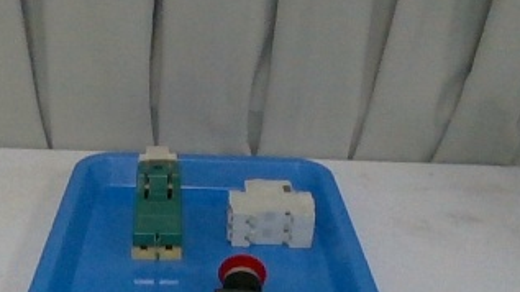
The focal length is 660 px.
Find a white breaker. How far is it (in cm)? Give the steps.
Location: (268, 214)
Edges: (228, 213), (314, 213)
Apparent size = 314 − 228 = 86 px
True size ≈ 7.5 cm
Depth = focal length × true size ÷ apparent size = 660 × 7.5 ÷ 86 = 57.6 cm
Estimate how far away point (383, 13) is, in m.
0.65
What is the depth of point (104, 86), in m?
0.70
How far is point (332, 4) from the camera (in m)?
0.63
